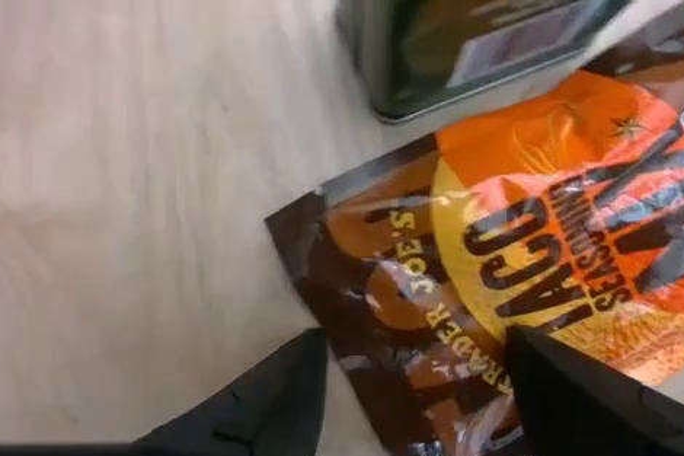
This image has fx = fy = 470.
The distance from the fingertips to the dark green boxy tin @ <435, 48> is 63mm.
